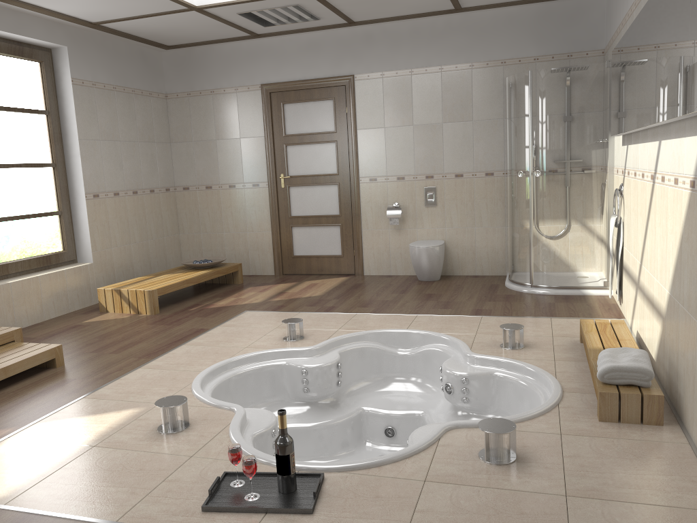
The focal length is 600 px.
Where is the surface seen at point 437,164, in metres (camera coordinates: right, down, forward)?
(0.91, -1.00, 6.21)

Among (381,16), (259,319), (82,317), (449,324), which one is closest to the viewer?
(449,324)

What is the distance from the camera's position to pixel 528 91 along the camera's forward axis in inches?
201

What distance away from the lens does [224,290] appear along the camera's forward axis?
6.21 metres

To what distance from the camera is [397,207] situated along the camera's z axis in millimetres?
6394

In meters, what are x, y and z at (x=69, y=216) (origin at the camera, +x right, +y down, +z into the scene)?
(-2.67, -0.43, 5.76)

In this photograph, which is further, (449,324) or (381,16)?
(381,16)

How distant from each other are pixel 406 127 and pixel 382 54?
77 cm

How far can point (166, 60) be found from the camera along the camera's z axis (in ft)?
22.7

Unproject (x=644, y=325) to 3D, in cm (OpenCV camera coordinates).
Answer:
(175, 38, 357)

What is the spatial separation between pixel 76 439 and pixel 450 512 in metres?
1.77

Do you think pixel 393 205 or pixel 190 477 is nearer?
pixel 190 477

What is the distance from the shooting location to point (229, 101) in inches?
267

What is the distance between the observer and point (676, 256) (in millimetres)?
2739

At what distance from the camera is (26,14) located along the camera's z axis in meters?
5.10

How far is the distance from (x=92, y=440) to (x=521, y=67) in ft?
16.3

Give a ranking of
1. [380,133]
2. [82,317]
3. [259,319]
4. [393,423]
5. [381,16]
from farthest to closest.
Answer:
[380,133]
[381,16]
[82,317]
[259,319]
[393,423]

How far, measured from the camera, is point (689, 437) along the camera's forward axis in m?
2.49

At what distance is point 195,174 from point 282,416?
5353 mm

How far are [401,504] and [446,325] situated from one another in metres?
2.40

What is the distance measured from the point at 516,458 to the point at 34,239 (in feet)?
15.4

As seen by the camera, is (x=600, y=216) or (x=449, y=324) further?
(x=600, y=216)

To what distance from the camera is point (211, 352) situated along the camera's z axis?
4059 mm
